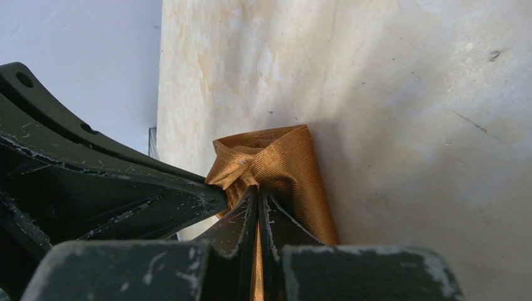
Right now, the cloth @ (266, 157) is 3.4 cm from the gripper tips.
